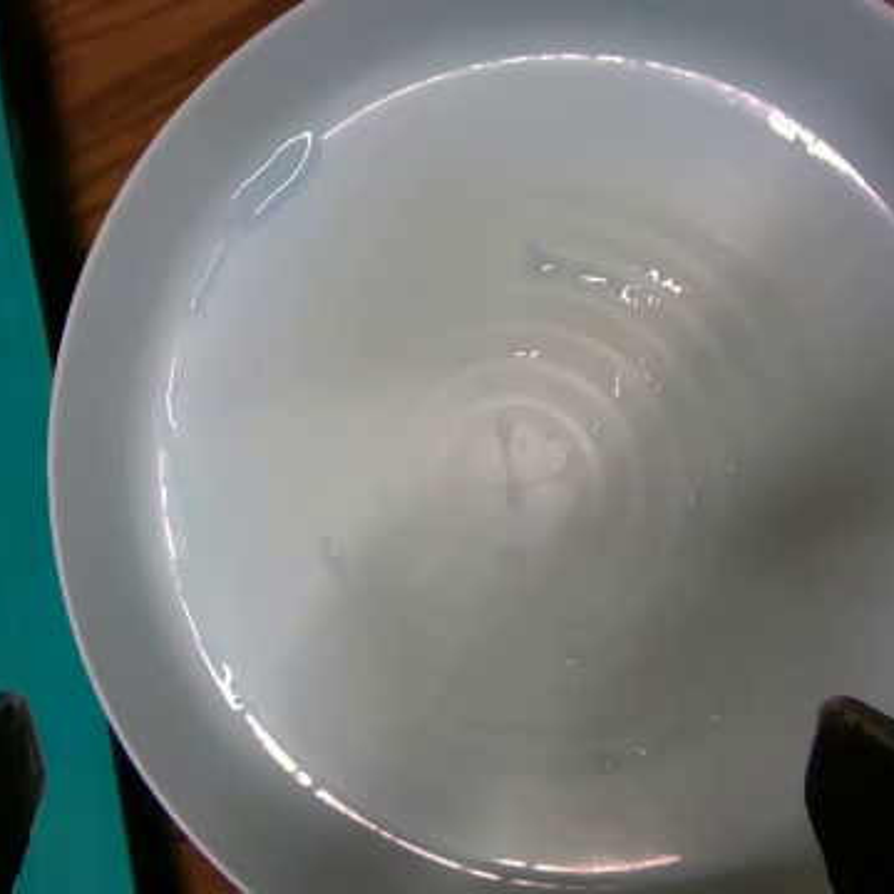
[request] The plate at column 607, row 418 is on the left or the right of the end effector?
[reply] Right.
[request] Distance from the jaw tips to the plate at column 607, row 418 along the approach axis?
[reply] 7.0 centimetres.
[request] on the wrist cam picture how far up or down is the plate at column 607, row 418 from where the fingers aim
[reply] Up: 1.2 centimetres.
